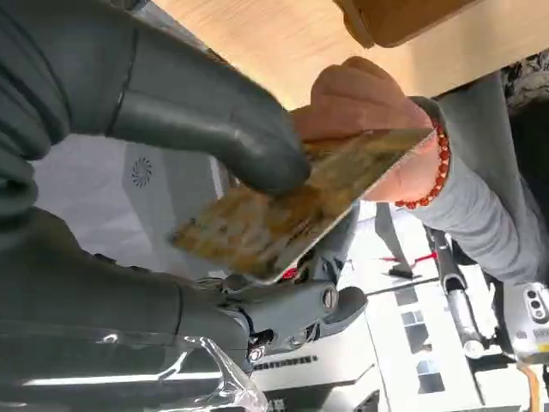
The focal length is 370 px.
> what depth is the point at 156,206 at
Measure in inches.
About 41.8 in.
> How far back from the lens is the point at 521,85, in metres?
About 0.710 m.
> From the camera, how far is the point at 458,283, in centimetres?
About 164.6 cm.
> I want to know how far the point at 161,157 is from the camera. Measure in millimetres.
About 1068 mm.
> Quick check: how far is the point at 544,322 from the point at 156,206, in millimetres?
About 1498 mm.
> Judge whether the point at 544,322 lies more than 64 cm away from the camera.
Yes.
